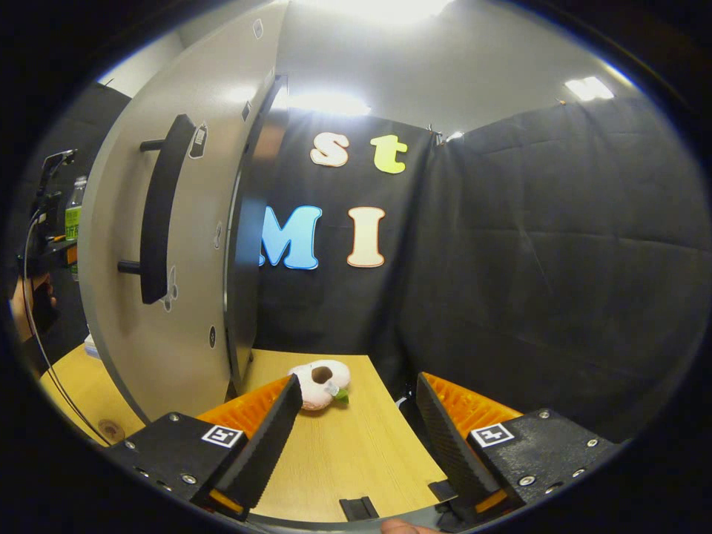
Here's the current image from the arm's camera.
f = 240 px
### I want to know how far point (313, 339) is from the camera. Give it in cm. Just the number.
90.9

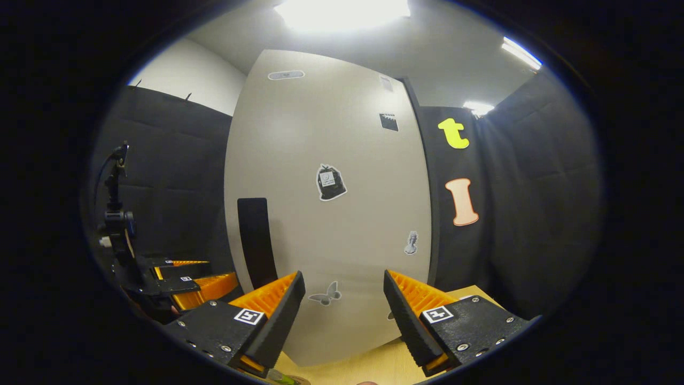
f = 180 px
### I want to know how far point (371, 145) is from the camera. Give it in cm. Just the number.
25.5

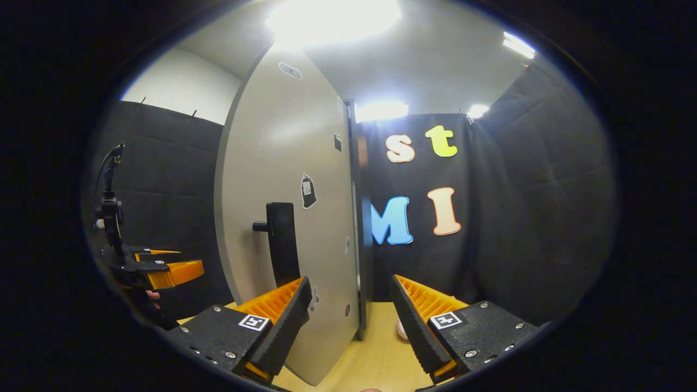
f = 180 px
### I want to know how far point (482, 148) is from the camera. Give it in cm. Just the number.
79.5

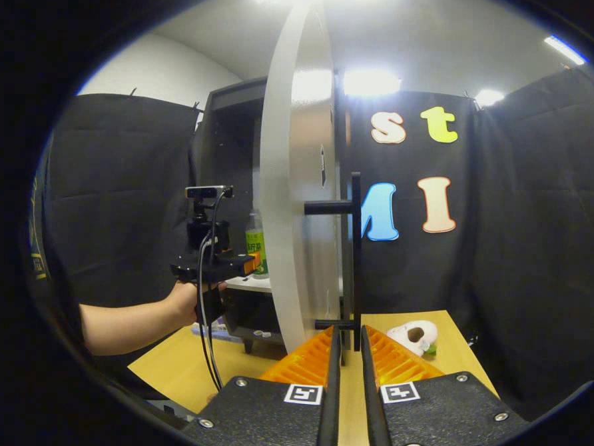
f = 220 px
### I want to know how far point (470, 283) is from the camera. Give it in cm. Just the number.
70.6

